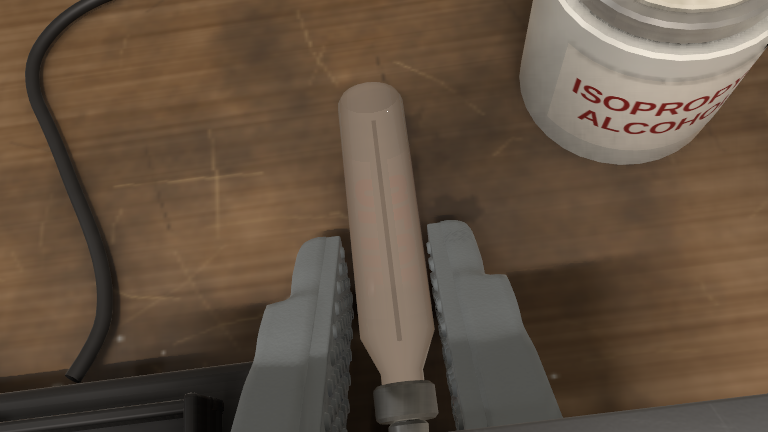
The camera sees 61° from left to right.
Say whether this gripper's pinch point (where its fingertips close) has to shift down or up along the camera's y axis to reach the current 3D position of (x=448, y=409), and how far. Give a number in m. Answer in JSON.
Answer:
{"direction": "down", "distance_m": 0.035}

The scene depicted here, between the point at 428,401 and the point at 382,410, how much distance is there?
10 millimetres

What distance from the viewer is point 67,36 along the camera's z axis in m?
0.208

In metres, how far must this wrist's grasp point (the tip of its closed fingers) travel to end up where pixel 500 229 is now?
0.032

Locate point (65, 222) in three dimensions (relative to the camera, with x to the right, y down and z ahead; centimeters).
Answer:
(-9.0, 0.2, 18.5)

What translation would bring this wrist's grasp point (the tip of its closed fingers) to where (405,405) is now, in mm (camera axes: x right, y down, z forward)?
(4, 30, -20)

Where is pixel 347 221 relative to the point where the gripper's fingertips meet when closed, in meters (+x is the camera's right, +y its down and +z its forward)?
(-0.011, -0.011, 0.014)

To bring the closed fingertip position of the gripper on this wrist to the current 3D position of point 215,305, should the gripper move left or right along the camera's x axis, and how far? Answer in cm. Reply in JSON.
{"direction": "left", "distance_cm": 4.6}

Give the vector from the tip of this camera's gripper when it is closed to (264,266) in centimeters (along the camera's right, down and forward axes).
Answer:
(-3.3, 0.2, 1.1)

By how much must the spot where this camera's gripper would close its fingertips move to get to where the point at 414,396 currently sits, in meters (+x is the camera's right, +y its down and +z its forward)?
(0.006, 0.028, -0.019)

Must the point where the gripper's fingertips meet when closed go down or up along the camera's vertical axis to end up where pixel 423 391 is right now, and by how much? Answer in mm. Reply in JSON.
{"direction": "down", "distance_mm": 27}

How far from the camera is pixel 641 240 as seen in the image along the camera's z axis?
0.552 ft

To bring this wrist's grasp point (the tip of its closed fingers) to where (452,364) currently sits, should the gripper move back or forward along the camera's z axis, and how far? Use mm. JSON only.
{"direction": "back", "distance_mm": 54}

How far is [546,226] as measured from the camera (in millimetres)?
172

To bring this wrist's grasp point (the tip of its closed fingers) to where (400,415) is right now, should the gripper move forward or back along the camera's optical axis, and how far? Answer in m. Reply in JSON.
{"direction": "back", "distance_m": 0.021}

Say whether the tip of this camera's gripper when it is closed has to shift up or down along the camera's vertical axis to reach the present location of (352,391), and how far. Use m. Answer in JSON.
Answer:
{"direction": "down", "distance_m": 0.031}

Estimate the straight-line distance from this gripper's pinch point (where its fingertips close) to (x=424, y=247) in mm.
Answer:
14

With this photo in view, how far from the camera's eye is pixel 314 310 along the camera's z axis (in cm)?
12.7

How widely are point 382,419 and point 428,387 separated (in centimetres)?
1.2
